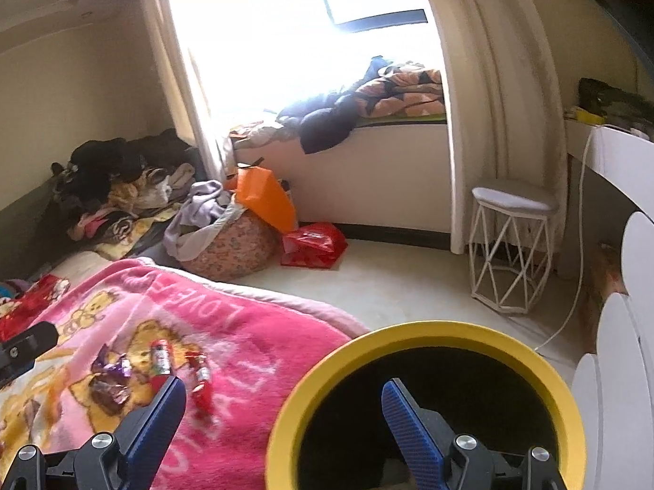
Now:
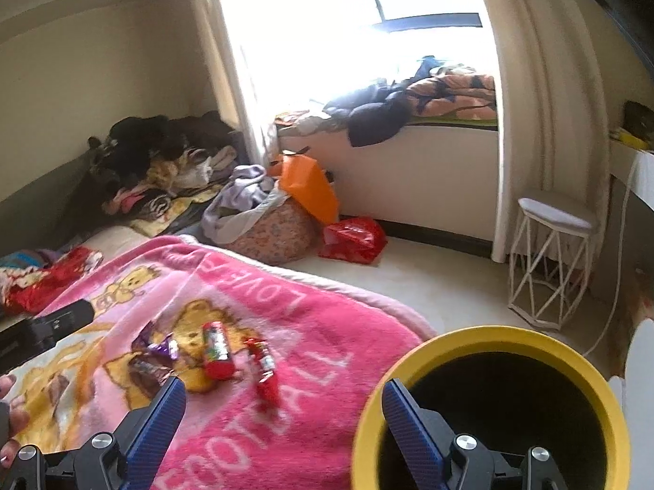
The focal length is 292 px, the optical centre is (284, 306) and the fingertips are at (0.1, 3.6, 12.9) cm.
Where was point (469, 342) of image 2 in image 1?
[398, 338]
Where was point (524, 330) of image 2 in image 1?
[461, 323]
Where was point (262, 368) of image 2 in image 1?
[197, 379]
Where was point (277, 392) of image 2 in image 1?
[210, 401]
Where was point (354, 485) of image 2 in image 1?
[267, 484]
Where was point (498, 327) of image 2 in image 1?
[431, 322]
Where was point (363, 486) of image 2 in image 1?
[276, 484]
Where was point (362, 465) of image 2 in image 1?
[275, 464]
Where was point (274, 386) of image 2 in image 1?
[207, 395]
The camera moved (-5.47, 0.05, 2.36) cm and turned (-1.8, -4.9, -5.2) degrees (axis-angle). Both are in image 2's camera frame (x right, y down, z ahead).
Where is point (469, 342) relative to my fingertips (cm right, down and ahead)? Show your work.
Same point in image 1: (398, 338)
Lens distortion: too large to triangulate
Depth ≈ 24.7 cm
Right of the camera ≈ 18.5 cm
Down from the camera ≈ 3.6 cm
Offset = (right, down, depth) - fingertips = (18.5, 3.6, 24.7) - (0.1, 3.6, 12.9) = (18.4, 0.0, 11.8) cm
Would the fingertips close on that exact spot? no
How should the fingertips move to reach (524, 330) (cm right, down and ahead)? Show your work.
Same point in image 1: (461, 323)
Lens distortion: too large to triangulate
Depth ≈ 22.8 cm
Right of the camera ≈ 25.2 cm
Down from the camera ≈ 2.6 cm
Offset = (right, down, depth) - fingertips = (25.2, 2.6, 22.8) - (0.1, 3.6, 12.9) = (25.1, -1.0, 9.9) cm
Would the fingertips close on that exact spot? no
